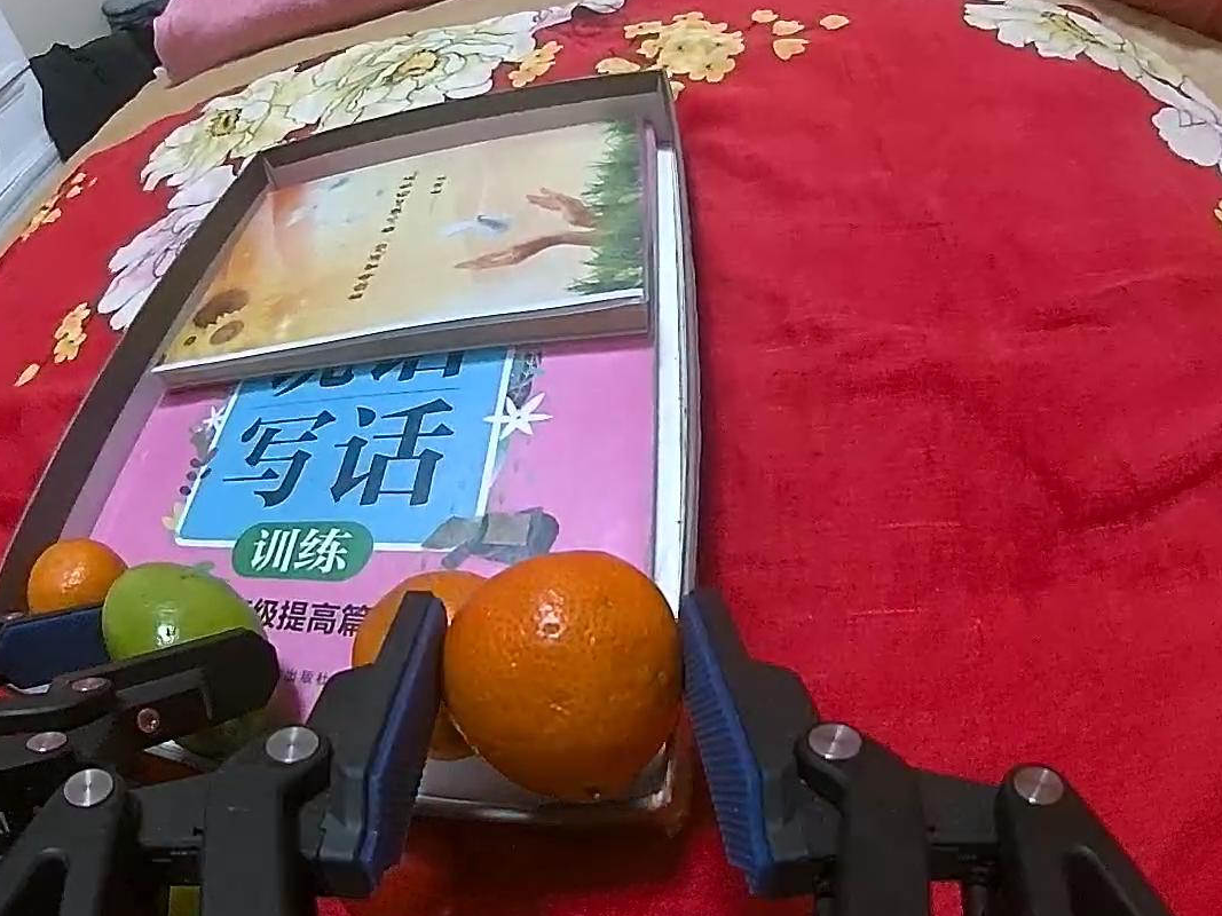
Q: Someone sees this photo directly on a screen. Which half, right or left, should they look at to find the green fruit seen at <157, 606>?
A: left
Q: Is it untrue that the orange seen at <564, 653> is not right of the green fruit seen at <157, 606>?
A: yes
